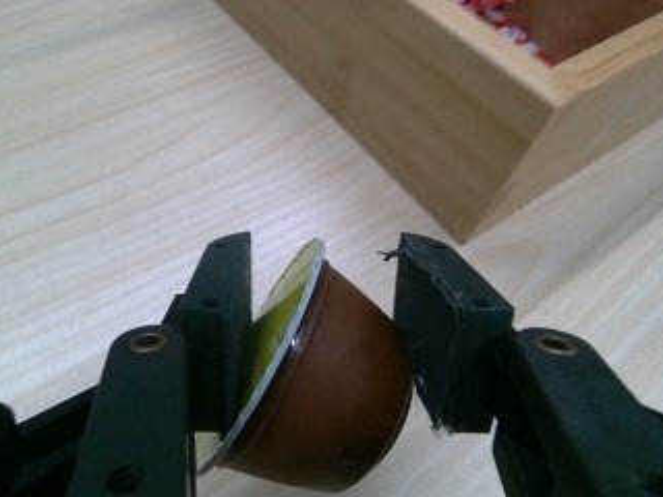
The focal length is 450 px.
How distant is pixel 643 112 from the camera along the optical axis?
0.214 m

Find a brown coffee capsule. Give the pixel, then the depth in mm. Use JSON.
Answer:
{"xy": [336, 398], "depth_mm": 81}

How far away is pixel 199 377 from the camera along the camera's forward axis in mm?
74

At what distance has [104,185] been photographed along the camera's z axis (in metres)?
0.191

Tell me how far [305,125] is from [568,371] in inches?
7.15

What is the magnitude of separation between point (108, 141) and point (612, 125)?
220mm

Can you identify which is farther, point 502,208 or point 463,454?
point 502,208

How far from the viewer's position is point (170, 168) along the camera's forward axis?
0.199 meters

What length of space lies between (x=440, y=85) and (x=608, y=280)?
0.107 m

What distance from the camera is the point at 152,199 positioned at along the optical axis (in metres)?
0.189

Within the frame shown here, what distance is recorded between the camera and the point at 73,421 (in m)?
0.063

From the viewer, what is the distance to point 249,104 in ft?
0.745

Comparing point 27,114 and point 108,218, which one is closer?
point 108,218

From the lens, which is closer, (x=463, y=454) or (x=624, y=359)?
(x=463, y=454)

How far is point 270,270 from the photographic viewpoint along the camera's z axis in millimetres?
178

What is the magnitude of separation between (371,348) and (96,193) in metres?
0.155

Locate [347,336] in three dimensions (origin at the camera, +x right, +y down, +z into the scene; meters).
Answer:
(0.003, 0.017, 0.085)

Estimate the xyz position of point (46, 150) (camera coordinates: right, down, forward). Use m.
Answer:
(-0.133, -0.046, 0.198)
